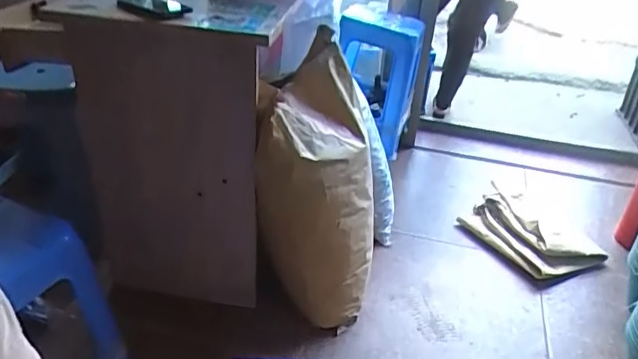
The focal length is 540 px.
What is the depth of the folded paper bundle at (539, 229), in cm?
176.1
